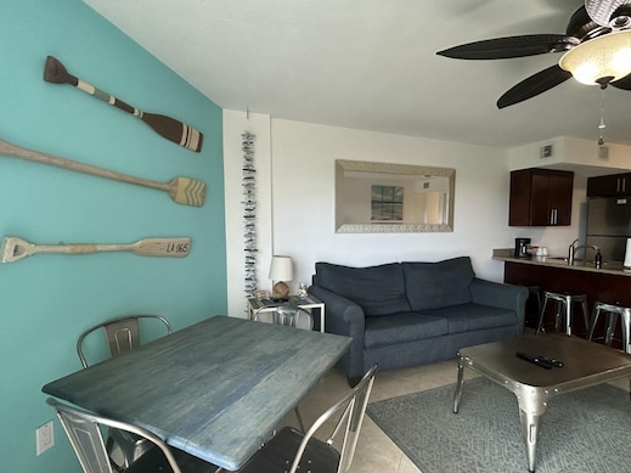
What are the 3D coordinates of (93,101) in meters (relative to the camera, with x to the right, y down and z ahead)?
(-1.08, -0.65, 1.55)

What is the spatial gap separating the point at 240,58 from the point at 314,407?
240cm

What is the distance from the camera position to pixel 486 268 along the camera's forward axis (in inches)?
161

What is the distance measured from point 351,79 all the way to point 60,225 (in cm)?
195

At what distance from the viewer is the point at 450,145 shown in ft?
12.7

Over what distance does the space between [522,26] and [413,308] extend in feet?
7.89

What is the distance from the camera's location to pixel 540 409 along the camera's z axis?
60.8 inches

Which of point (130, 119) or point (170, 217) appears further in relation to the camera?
point (170, 217)

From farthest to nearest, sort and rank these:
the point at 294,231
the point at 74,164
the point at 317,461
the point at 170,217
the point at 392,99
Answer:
1. the point at 294,231
2. the point at 392,99
3. the point at 170,217
4. the point at 74,164
5. the point at 317,461

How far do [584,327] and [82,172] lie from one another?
4.79m

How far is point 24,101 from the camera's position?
4.14 ft

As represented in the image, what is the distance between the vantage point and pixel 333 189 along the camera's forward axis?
3325mm

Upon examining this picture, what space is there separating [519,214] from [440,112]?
2094 mm

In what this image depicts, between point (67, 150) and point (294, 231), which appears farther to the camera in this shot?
point (294, 231)

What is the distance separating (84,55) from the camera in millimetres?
1524

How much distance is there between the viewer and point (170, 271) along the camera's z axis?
2.10m

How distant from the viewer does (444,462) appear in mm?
1634

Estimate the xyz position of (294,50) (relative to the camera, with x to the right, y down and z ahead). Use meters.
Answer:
(-0.12, -1.11, 1.88)

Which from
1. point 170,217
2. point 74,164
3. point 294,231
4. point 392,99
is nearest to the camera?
point 74,164

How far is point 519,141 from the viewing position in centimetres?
381

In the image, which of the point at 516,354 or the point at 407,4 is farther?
the point at 516,354

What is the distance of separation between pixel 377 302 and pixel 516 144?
112 inches

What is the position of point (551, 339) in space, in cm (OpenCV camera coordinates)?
(178, 78, 222)
